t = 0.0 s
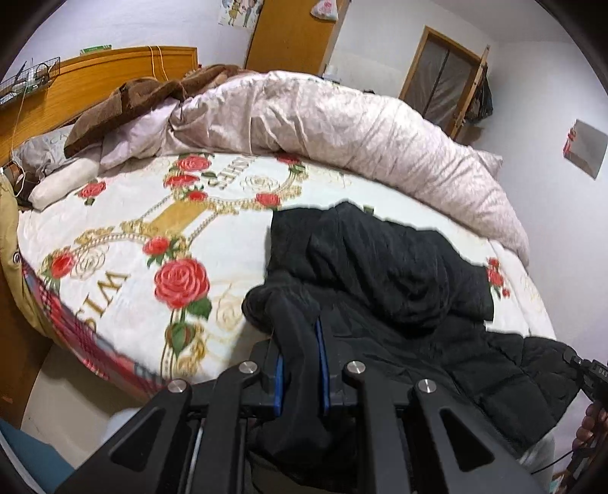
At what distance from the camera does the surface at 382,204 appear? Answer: The surface at 382,204 has a depth from the camera of 692 mm.
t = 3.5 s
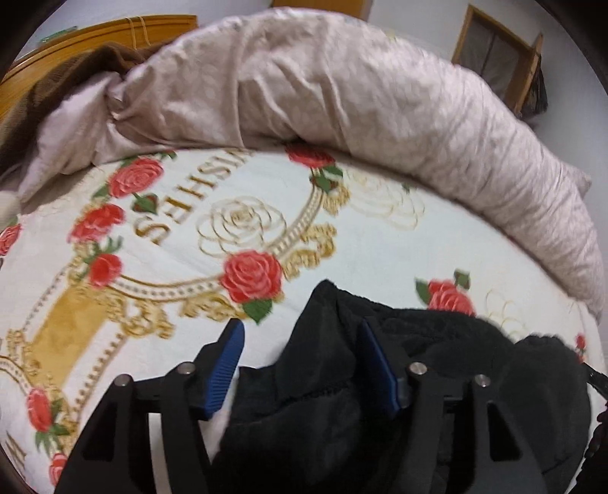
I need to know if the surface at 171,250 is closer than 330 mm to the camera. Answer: Yes
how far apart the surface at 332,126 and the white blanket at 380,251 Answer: The surface at 332,126 and the white blanket at 380,251 sit about 239 mm from each other.
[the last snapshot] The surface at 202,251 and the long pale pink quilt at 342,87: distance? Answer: Straight-line distance, the surface at 202,251 to the long pale pink quilt at 342,87: 331 mm.
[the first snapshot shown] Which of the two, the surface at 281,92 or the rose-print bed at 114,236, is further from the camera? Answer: From the camera's viewpoint, the farther of the surface at 281,92 and the rose-print bed at 114,236 is the surface at 281,92.
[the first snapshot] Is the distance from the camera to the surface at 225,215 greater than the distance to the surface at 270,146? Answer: No
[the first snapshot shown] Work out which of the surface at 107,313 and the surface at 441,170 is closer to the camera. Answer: Between the surface at 107,313 and the surface at 441,170, the one closer to the camera is the surface at 107,313.
